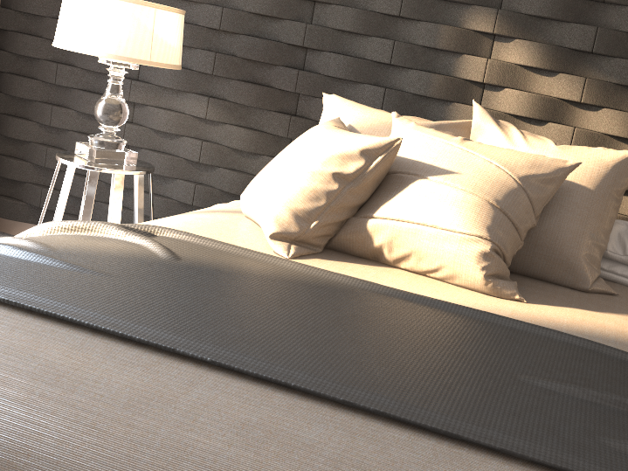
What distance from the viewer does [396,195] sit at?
2192mm

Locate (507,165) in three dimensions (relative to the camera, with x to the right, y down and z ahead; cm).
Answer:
(56, -20, 218)

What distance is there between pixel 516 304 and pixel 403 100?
138 cm

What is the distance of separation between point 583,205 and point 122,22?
68.9 inches

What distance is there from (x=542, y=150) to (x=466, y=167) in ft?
1.25

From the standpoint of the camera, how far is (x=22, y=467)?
1269mm

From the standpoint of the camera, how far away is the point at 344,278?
192 centimetres

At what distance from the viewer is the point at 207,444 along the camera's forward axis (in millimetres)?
1238

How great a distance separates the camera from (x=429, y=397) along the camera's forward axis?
1.35m

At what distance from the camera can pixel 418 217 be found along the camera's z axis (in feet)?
6.97

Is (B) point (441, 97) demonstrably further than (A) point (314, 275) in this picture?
Yes

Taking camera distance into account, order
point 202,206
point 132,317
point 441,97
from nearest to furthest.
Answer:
point 132,317 → point 441,97 → point 202,206

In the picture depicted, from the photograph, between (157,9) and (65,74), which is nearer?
(157,9)

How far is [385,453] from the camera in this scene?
1.22 m

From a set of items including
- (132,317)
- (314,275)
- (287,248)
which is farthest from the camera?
(287,248)

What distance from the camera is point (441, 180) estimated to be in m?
2.16

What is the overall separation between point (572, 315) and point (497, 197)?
0.39 metres

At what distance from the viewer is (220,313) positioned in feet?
5.22

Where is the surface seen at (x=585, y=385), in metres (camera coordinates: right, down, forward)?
(0.54, 0.30, 1.49)

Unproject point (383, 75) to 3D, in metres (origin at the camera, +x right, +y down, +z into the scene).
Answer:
(0.29, -0.68, 3.22)

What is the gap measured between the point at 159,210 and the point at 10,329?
2217mm

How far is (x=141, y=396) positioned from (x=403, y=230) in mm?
1007

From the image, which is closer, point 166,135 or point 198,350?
point 198,350
